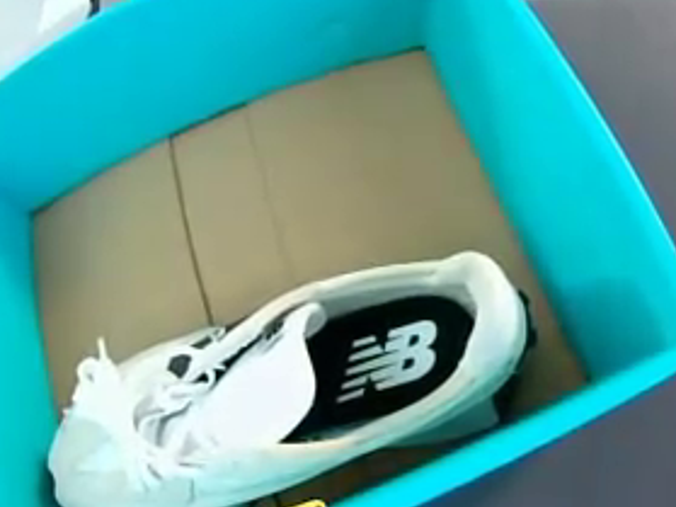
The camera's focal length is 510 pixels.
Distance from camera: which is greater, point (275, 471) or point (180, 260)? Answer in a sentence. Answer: Of the pair point (275, 471) and point (180, 260), the one farther out is point (180, 260).
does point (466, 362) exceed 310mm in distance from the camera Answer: no
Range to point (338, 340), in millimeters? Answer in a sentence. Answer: From the viewpoint of this photo, point (338, 340) is 271mm away.
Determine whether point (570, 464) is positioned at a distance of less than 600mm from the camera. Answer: yes
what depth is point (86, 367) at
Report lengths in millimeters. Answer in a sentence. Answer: The range from the camera to point (86, 367) is 259mm.
